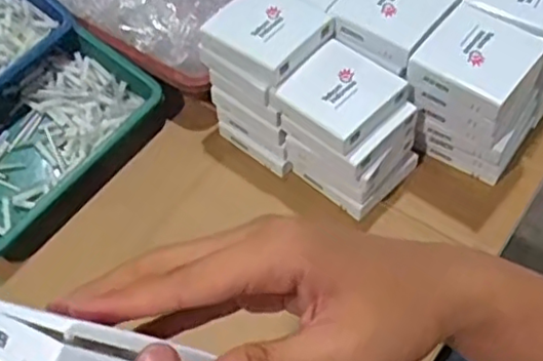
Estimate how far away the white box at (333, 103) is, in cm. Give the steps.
Edges: (304, 129), (373, 61)
Real size ~ 8.2 cm
Size in the image = sqrt((373 - 304)**2 + (129 - 61)**2) = 97 px
Focal length ~ 660 px
Depth = focal length * real size / size in the image = 660 * 8.2 / 97 = 55.8 cm
